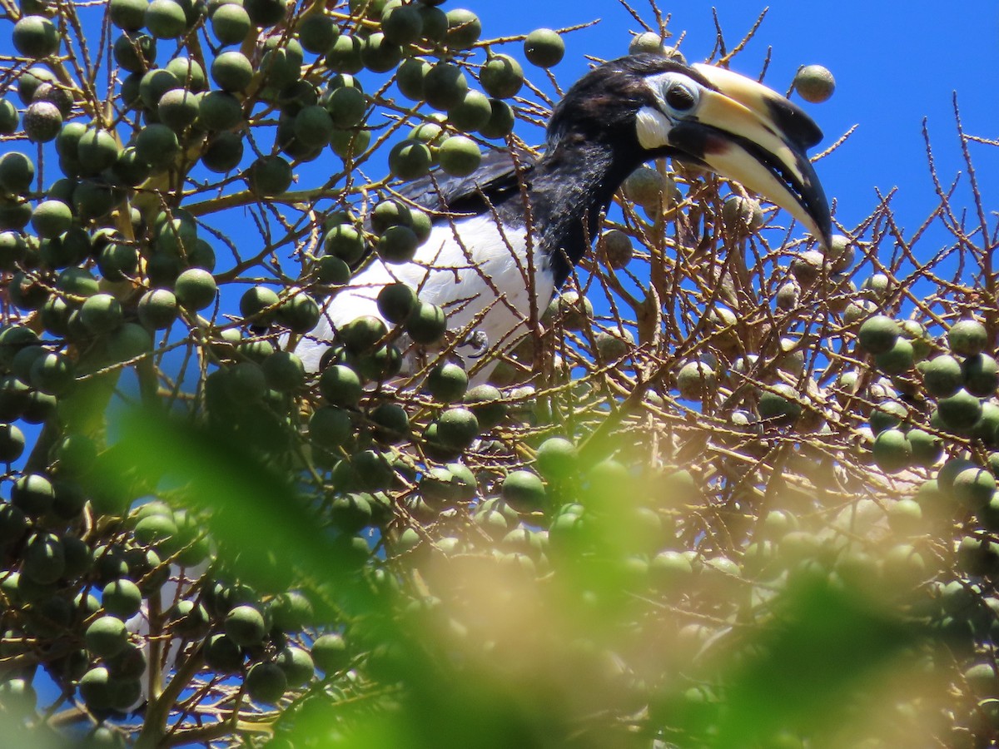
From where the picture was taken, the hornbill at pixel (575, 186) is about 1285 mm away.
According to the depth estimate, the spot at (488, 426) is 907 mm from the camera.
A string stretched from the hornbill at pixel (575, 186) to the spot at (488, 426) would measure 410 mm.
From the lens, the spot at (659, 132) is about 1306 mm away.
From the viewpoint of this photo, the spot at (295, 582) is 545 mm away.
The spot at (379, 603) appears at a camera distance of 549 mm.
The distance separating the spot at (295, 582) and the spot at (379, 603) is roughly 25 mm.
